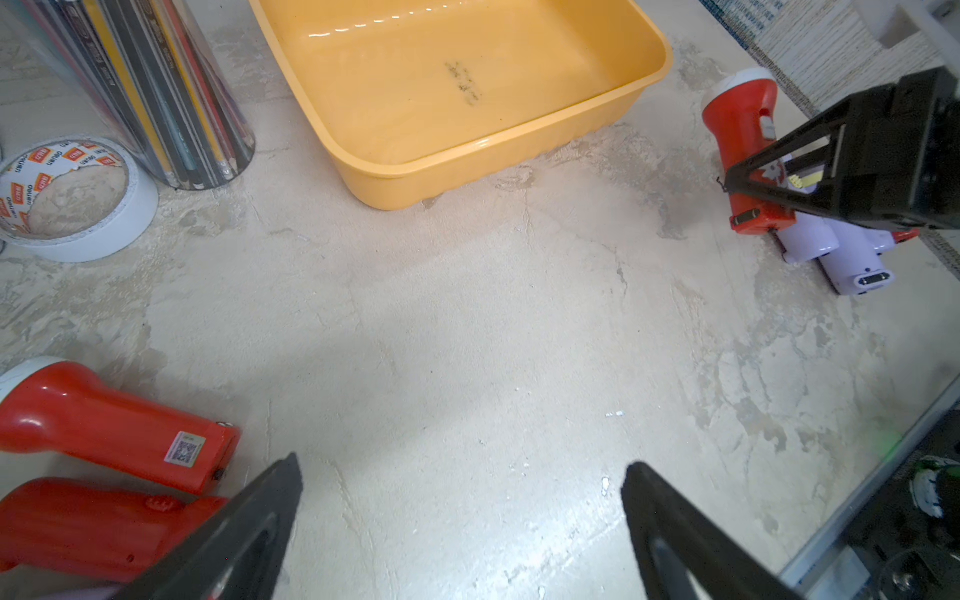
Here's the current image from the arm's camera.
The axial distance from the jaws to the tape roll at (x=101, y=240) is 16.6cm.
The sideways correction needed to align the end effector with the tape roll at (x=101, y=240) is 26.0cm left.
